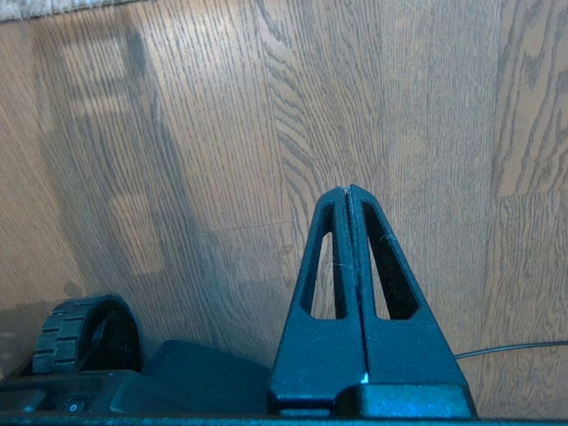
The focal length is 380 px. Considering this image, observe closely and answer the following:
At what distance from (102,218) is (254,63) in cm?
28.5

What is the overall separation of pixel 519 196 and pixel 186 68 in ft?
1.39

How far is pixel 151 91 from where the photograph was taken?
17.59 inches

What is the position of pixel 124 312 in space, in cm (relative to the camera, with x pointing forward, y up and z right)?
(55.4, -14.0, -22.3)

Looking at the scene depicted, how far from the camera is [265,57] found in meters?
0.42

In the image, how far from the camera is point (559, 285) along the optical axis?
19.53 inches

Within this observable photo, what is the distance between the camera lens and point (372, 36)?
0.40 metres

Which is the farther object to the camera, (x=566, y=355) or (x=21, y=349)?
(x=21, y=349)

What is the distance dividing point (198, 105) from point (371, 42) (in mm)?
205

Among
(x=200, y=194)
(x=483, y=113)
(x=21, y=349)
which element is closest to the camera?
(x=483, y=113)

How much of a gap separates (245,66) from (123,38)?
0.13 meters

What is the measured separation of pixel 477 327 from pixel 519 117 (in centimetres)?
30.1

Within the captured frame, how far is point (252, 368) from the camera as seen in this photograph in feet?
1.78

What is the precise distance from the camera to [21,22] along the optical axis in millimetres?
427

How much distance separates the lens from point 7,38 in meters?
0.44

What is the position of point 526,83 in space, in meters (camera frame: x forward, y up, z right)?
(0.401, 0.144, 0.269)

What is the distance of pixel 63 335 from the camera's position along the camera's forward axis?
0.46 meters

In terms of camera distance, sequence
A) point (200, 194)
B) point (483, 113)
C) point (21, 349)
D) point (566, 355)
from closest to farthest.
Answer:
point (483, 113) < point (200, 194) < point (566, 355) < point (21, 349)

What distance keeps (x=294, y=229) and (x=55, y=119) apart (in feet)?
1.02

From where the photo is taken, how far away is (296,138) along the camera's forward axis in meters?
0.45

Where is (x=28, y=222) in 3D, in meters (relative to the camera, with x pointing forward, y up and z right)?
(0.531, -0.013, -0.336)

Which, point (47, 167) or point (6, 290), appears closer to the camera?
point (47, 167)

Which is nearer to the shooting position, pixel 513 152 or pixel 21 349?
pixel 513 152
